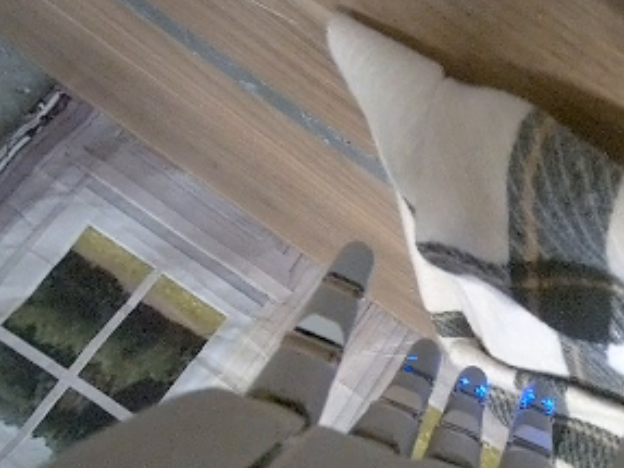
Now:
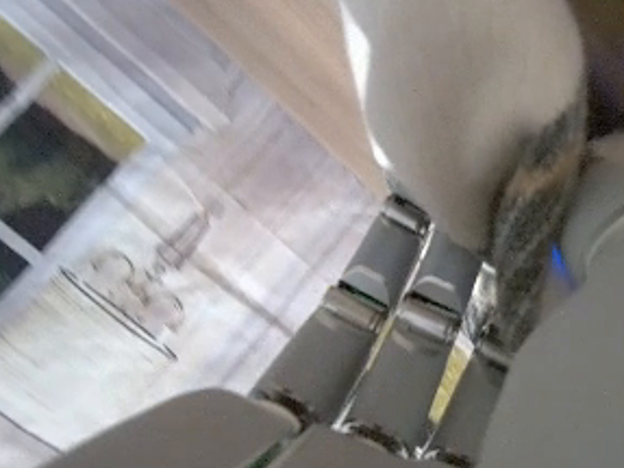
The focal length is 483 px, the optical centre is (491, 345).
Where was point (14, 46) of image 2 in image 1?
[130, 266]
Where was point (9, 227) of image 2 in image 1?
[118, 403]
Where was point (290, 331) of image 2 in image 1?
hidden
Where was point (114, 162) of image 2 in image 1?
[203, 339]
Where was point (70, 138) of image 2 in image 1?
[169, 325]
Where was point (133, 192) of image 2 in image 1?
[217, 359]
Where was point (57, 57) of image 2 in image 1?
[160, 268]
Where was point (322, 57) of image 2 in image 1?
[377, 229]
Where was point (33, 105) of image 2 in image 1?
[140, 305]
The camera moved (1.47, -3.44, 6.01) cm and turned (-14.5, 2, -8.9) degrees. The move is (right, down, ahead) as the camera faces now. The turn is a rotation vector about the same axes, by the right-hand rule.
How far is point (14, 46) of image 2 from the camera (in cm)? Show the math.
In image 1: (130, 266)
Lens distortion: small, but non-square pixels can throw off triangulation
Estimated depth ~ 38.7 cm
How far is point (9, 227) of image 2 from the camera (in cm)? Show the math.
In image 1: (118, 403)
Lens distortion: small, but non-square pixels can throw off triangulation
Estimated depth ~ 39.0 cm
